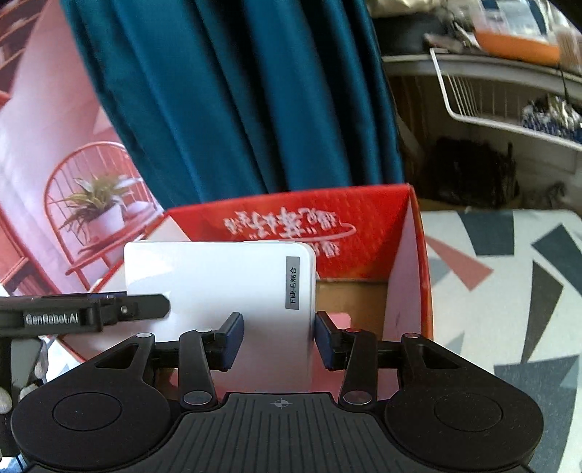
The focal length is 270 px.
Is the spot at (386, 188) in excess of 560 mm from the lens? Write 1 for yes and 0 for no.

0

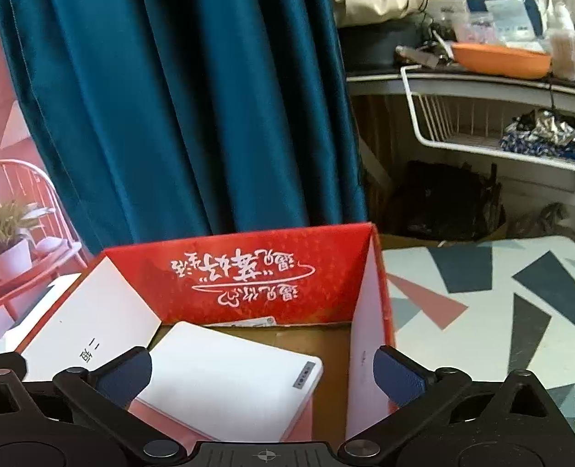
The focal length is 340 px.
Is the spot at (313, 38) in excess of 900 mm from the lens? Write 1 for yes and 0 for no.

0

